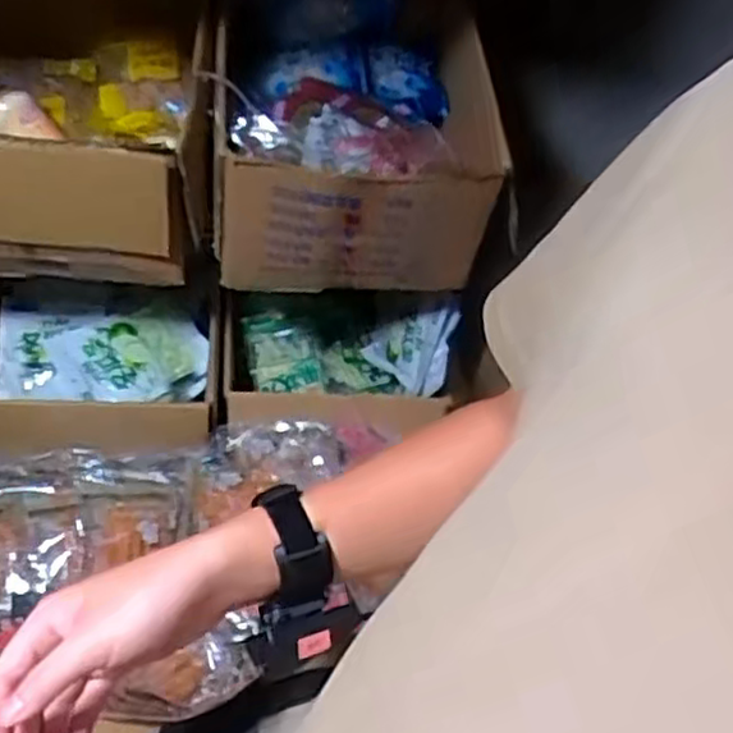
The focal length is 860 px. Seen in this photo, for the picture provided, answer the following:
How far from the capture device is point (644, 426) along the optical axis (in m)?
0.300

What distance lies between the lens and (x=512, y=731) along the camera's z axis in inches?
12.50

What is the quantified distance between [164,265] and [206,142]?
0.167 metres

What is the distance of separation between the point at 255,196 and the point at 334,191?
9.8 cm

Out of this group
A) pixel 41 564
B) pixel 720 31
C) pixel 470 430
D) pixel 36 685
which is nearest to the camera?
pixel 36 685

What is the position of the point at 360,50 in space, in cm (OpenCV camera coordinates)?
(-1.0, -46.2, 127.9)

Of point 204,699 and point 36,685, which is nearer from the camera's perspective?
point 36,685

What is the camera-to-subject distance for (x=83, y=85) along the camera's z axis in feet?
4.351

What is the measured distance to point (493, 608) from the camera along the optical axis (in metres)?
0.352

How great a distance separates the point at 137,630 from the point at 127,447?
32.41 inches

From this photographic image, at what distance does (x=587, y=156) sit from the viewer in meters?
1.524

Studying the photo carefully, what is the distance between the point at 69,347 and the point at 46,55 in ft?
1.446

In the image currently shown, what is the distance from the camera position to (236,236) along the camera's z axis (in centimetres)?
106.6

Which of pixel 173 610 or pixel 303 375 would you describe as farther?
pixel 303 375

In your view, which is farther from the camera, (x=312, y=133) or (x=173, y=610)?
(x=312, y=133)

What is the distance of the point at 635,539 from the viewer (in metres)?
0.290

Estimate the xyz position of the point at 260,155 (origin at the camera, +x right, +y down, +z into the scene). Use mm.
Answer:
(-122, -241, 990)

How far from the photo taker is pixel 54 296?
1.351 m

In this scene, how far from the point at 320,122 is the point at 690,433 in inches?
34.82

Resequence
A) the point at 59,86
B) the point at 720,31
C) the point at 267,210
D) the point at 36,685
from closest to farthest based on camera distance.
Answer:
the point at 36,685 → the point at 267,210 → the point at 59,86 → the point at 720,31

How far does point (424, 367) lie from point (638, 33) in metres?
0.653

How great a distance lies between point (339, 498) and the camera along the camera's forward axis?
53.1 centimetres

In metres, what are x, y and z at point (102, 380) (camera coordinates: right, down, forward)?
(-0.416, 0.022, 1.340)
